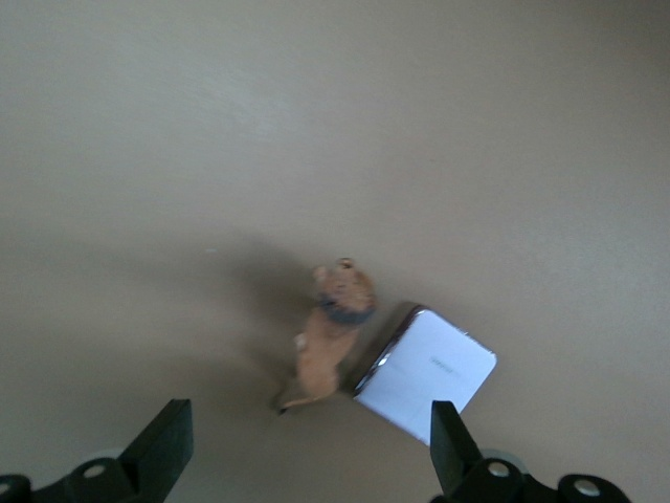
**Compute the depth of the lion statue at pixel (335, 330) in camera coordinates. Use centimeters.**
Around 24.2cm.

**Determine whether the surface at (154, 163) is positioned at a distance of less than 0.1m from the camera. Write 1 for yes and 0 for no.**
0

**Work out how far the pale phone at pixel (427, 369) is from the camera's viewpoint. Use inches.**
That's 11.8in.

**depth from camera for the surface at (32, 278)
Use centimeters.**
Maybe 26.6cm.

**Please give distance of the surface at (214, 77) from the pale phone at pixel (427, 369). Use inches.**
Roughly 9.8in.

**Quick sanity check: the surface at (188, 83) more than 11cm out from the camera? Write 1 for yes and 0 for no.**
1

